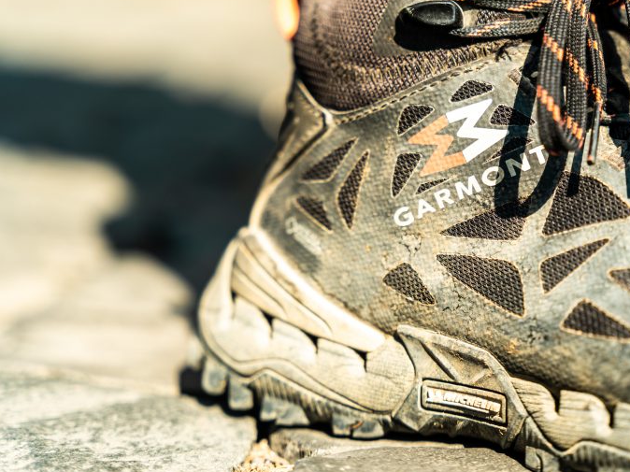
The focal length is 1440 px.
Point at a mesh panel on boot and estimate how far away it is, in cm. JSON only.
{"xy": [367, 1], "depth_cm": 50.1}
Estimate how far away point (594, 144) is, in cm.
47.0
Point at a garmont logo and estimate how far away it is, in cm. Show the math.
Position in the image: (468, 187)
Edges: (395, 220), (543, 152)
Apparent span = √((543 - 395)² + (220 - 152)²) = 163 px
Real span ≈ 5.4 cm
Depth = focal length × real span / apparent span = 1440 × 5.4 / 163 = 47.7 cm
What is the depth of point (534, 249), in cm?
47.3
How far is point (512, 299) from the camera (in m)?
0.474
